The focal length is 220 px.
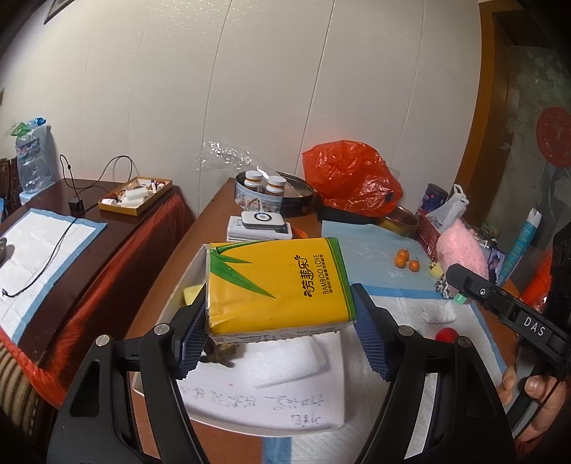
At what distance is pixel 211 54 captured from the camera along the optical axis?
0.59 metres

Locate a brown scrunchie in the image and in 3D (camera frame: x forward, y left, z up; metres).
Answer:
(223, 353), at (0.257, 0.080, -0.163)

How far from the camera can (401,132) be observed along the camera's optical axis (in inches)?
29.14

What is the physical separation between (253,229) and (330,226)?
25.3cm

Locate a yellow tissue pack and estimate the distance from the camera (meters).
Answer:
[278,286], 0.099 meters

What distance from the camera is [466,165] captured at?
732mm

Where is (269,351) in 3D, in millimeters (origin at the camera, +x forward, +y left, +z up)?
(280, 19, -167)

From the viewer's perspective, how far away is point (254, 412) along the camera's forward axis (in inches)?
8.05

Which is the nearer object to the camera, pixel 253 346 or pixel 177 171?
pixel 253 346

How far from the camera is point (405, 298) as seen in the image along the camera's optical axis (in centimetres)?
43.8

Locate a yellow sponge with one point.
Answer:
(191, 293)

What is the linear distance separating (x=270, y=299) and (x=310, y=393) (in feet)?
0.78

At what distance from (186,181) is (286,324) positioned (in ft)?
3.04

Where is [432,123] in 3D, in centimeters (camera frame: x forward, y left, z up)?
(70.0, -64.8, 47.4)

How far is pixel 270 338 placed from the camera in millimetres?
102

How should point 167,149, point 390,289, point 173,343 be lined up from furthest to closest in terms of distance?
point 167,149, point 390,289, point 173,343

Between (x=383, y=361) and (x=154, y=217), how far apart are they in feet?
2.60

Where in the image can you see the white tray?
(321, 410)

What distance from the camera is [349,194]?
25.78 inches

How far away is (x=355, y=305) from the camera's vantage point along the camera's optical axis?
0.10 meters

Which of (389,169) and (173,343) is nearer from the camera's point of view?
(173,343)
